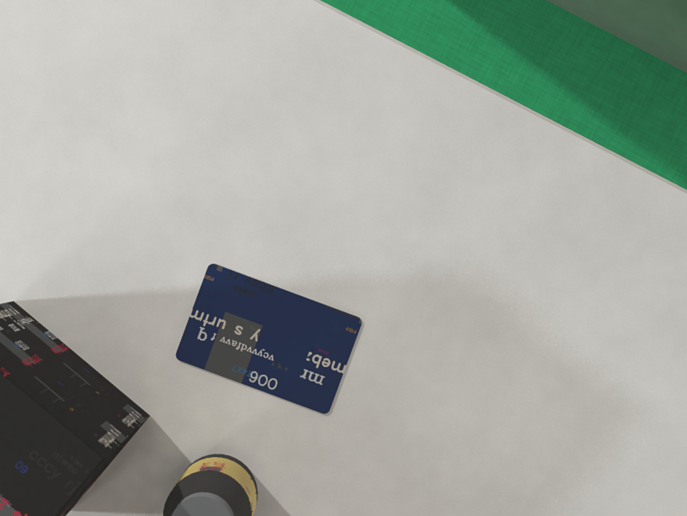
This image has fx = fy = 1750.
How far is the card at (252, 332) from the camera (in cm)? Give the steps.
True span ≈ 8.5 cm
Endpoints: (192, 310), (345, 367)
Span in the image = √((345 − 192)² + (367 − 310)²) = 163 px
Depth = focal length × true span ÷ span in the image = 1750 × 8.5 ÷ 163 = 91.3 cm
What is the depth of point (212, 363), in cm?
91.8
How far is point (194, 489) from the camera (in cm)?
83.2
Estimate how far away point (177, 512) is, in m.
0.812
